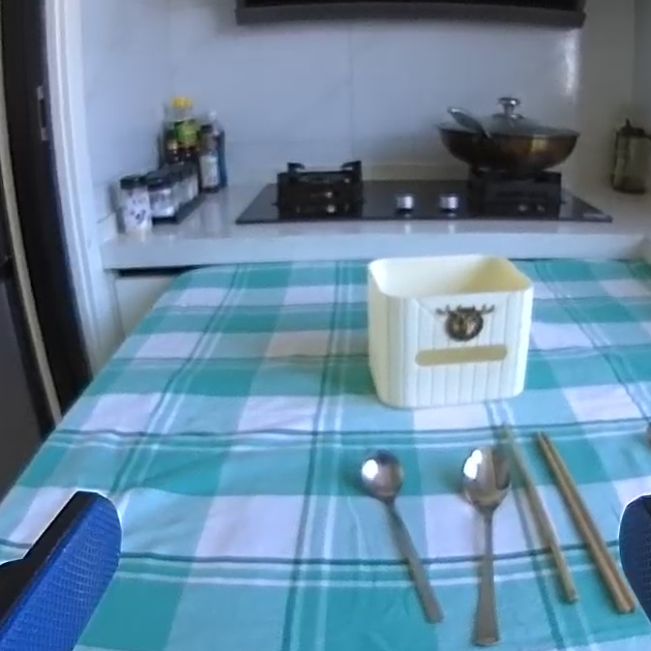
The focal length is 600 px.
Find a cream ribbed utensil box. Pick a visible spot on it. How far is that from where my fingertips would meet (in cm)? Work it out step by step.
Where the fingertips would meet: pixel (365, 484), depth ≈ 13.1 cm
Cream ribbed utensil box: pixel (449, 323), depth ≈ 57.5 cm
Forward = object depth - fingertip depth = 57.5 - 13.1 = 44.4 cm
Right of the fingertips ≈ 8.1 cm
Down from the fingertips ≈ -4.0 cm
Total distance = √(forward² + right² + down²) = √(44.4² + 8.1² + (-4.0)²) = 45.3 cm
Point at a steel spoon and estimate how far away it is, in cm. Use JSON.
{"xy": [379, 472], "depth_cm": 48.6}
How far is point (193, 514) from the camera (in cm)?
46.0
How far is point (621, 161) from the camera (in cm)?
140.6
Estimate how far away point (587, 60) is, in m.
1.412
